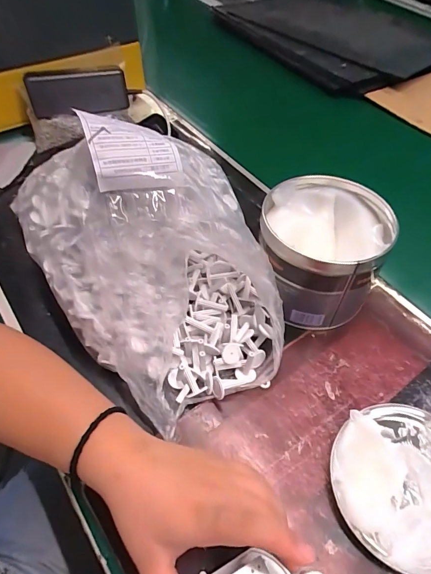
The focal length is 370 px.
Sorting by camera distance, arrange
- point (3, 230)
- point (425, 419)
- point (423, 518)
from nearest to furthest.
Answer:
point (423, 518) → point (425, 419) → point (3, 230)

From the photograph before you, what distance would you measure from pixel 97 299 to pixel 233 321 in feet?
0.428

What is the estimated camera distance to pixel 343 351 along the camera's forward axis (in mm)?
373

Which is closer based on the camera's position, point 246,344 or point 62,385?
point 62,385

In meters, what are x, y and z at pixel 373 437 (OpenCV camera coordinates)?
(0.131, 0.125, 0.296)

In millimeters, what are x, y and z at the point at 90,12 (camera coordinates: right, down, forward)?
(-189, -416, 611)

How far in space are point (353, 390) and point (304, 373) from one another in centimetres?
4.9

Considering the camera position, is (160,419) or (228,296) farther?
(228,296)

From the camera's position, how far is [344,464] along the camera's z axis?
0.947 ft

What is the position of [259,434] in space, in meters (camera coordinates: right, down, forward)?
(0.039, 0.131, 0.317)

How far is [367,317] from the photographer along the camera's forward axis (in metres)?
0.403

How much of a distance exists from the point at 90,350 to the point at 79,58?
468 millimetres

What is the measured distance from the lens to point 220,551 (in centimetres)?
24.0

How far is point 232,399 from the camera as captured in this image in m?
0.342

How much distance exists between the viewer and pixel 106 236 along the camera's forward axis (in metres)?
0.329

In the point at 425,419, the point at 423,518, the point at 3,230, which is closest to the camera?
the point at 423,518

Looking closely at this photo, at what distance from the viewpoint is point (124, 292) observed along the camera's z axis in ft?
1.187

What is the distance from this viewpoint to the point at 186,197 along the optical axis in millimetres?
348

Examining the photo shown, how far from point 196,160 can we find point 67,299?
193 millimetres

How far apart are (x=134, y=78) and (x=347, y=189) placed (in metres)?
0.444

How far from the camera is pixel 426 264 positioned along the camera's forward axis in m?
0.878

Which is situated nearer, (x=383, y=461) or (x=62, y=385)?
(x=383, y=461)

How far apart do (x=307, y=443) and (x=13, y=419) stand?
24.5cm
